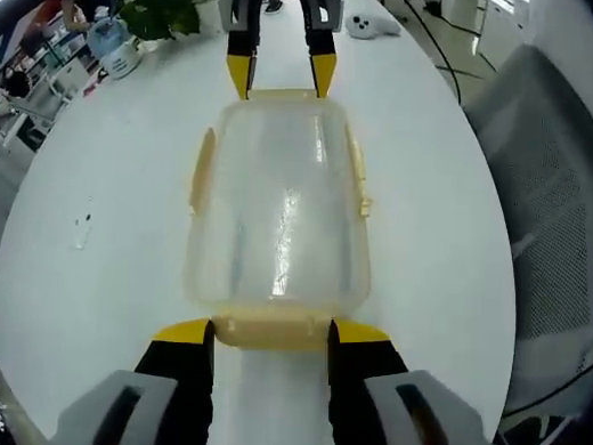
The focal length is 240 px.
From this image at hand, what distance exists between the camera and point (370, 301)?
20.3cm

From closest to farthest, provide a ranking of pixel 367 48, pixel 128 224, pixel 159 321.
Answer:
pixel 159 321
pixel 128 224
pixel 367 48

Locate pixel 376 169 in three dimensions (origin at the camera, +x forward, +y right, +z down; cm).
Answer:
(25.8, 9.1, -5.9)

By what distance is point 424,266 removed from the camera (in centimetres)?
21.0

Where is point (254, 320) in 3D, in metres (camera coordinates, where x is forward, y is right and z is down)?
(0.118, -0.021, 0.051)

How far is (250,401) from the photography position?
6.92 inches

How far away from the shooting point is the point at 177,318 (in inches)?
8.40

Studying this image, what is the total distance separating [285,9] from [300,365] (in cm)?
82.6

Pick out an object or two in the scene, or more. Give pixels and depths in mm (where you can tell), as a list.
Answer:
- clear container (279,211)
- white table (80,160): 351 mm
- yellow end latch (271,325): 118 mm

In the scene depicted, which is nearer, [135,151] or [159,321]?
[159,321]

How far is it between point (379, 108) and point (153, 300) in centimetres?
37.4

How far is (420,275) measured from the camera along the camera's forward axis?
207 millimetres

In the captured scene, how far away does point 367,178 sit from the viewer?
25.4 centimetres

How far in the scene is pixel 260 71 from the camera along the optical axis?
1.194 feet

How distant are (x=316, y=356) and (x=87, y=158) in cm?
53.9

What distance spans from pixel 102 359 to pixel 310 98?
388mm

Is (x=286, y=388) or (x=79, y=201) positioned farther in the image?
(x=79, y=201)

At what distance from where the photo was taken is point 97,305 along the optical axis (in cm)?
22.4
